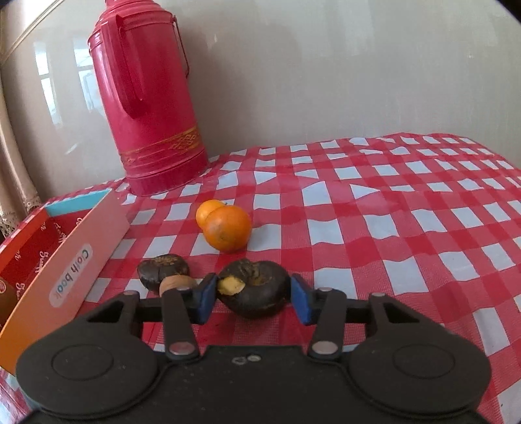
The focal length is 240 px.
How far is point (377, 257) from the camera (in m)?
0.172
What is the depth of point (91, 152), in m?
0.487
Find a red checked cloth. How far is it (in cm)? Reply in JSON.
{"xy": [415, 218], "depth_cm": 19.7}
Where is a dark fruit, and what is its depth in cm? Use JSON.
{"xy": [254, 289], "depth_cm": 12.2}
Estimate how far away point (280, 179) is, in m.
0.304
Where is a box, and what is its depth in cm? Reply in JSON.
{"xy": [53, 258], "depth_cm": 15.4}
